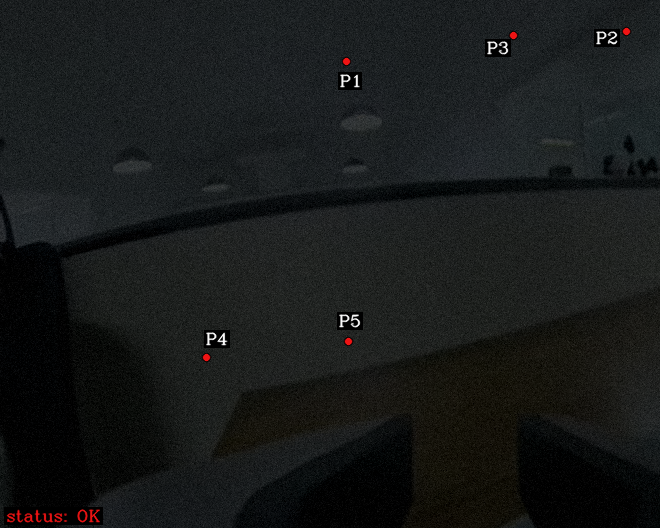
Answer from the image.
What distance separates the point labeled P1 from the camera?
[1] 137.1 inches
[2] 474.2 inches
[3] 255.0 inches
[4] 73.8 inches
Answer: [1]
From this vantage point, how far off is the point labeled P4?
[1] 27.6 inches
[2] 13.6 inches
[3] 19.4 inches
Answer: [3]
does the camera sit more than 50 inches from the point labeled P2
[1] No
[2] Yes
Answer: [2]
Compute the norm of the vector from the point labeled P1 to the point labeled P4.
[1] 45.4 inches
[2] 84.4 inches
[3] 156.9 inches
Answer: [3]
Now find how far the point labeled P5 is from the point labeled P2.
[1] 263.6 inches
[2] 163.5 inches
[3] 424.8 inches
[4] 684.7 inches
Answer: [2]
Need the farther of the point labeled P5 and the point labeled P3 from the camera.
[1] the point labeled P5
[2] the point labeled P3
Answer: [2]
